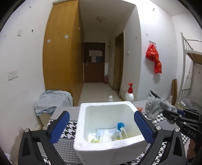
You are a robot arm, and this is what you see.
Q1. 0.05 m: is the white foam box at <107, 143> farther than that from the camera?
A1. yes

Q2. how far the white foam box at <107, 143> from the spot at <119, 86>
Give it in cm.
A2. 267.4 cm

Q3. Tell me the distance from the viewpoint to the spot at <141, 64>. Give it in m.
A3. 1.275 m

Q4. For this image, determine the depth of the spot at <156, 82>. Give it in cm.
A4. 144.8 cm

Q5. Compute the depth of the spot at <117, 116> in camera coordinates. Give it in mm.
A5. 272 mm

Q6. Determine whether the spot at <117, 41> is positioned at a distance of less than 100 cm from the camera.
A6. no

